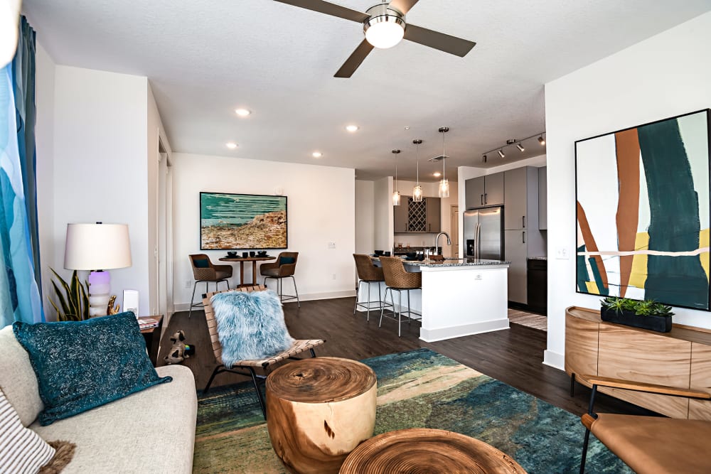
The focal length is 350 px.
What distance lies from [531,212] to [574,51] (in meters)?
3.49

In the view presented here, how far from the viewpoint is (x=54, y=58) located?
9.33 ft

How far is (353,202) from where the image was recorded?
24.5ft

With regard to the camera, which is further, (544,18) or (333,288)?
(333,288)

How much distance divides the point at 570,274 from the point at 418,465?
2706 mm

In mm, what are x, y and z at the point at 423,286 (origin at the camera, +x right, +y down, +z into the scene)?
(804, 589, 4191)

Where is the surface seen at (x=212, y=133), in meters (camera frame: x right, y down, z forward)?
(-2.00, -1.45, 4.98)

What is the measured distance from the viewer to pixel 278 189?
678 cm

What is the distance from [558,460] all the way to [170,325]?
15.8 feet

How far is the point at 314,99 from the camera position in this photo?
3.75 meters

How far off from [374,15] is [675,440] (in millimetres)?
2289

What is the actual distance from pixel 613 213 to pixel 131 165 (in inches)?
160

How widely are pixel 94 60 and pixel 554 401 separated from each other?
4.44 meters

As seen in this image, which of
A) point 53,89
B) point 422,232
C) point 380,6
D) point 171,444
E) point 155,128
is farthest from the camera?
point 422,232

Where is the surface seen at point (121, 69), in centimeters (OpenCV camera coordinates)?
(-201, -144, 304)

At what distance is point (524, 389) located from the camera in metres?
2.77

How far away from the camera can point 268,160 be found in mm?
6719

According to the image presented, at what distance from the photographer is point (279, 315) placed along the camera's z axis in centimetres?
284

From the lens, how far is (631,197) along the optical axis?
2.72m

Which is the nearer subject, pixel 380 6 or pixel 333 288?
pixel 380 6

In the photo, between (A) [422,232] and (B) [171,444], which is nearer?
(B) [171,444]

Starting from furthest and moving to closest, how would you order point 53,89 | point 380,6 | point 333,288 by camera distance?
point 333,288
point 53,89
point 380,6

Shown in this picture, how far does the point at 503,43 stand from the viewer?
2.66 m
